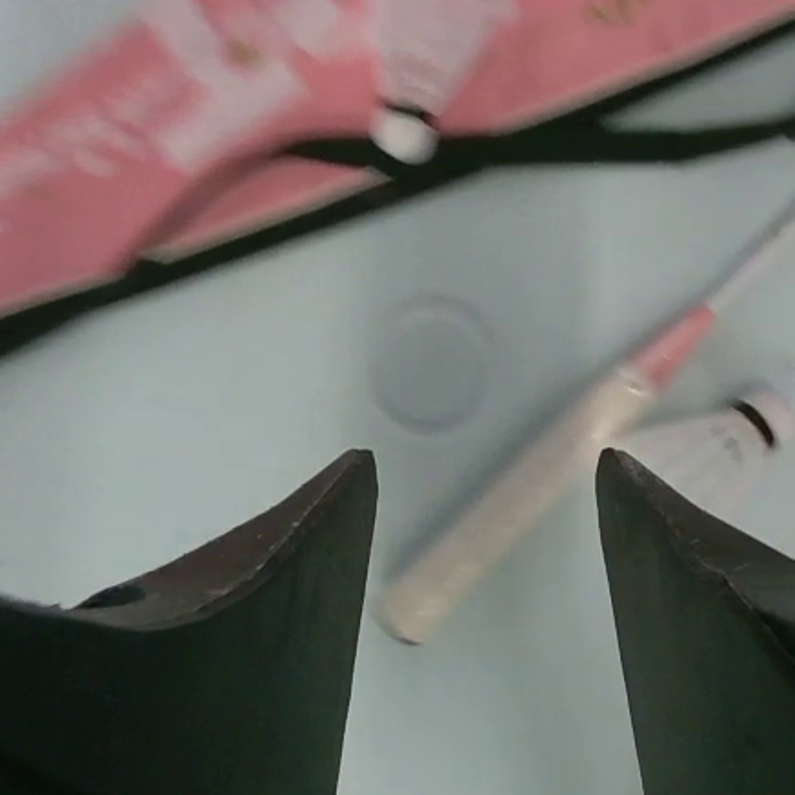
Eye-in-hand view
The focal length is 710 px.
How far would the fingers have to move in a straight line to touch the bag at (306, 86)? No need to be exact.
299 mm
How much more forward travel do the fingers need to be level with the racket handle at (419, 601)? No need to be exact.
48 mm
Tell me which way, left or right, the TCP should go for the white shuttlecock at (435, 26).
Left
The gripper must shift which way to line up with the racket handle at (419, 601), left or right?
Left
Estimate how much forward motion is left before the fingertips draw level with the white shuttlecock at (435, 26). No need to be exact.
279 mm
